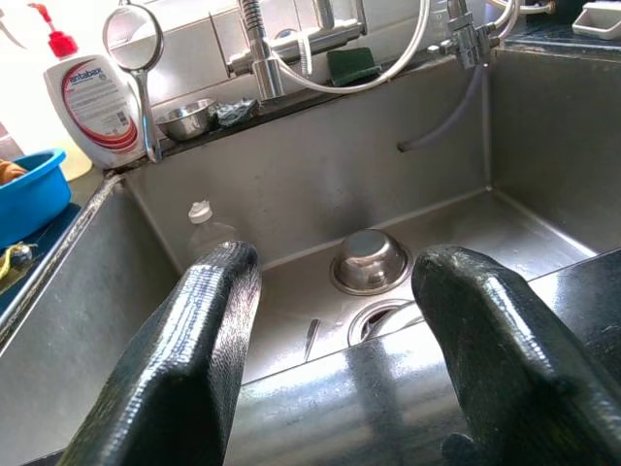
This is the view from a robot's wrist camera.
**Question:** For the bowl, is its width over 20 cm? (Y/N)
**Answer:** N

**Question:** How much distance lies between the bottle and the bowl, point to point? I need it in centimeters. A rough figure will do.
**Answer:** around 22 cm

